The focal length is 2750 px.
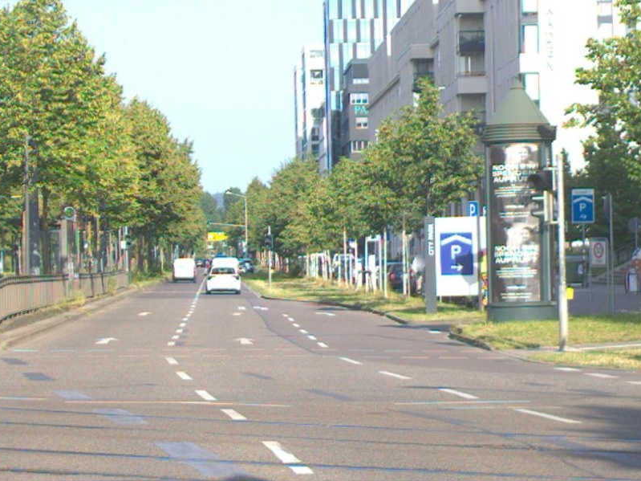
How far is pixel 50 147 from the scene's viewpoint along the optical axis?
7401 centimetres

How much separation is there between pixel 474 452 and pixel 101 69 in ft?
182

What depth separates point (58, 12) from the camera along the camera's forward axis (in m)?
75.1

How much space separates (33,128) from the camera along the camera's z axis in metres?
64.7

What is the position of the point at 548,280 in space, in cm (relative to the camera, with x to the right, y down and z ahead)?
(495, 87, 5984)

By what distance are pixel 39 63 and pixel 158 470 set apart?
4737cm

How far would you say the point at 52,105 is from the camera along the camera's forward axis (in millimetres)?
66005

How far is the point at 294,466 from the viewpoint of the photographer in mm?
19165

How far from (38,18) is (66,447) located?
44.6 m

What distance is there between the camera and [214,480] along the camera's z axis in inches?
714

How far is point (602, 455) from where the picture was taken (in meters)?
20.1

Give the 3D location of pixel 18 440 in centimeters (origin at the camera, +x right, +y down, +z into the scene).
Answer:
(-245, 160, 2219)

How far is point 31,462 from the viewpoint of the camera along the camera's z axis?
19.7m

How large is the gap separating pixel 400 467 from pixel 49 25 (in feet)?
186

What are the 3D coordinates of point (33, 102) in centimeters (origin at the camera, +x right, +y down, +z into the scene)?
(-691, -331, 6608)

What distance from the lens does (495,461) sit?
19.3m
